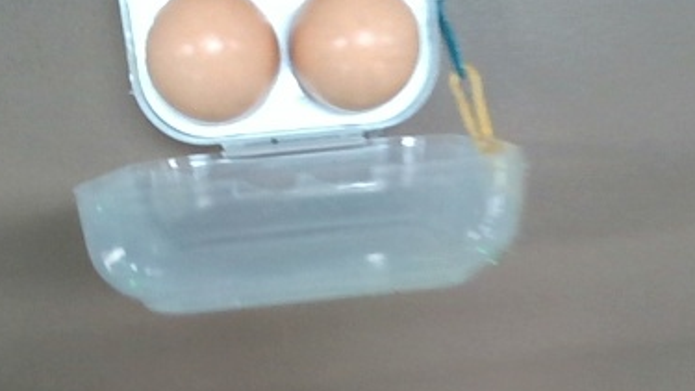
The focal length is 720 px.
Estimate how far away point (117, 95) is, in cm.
26.8
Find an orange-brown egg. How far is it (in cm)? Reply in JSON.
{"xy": [356, 36], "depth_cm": 21.3}
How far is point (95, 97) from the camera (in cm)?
26.8
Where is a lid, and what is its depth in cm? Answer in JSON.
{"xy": [195, 234], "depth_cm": 15.0}
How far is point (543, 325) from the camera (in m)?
0.309
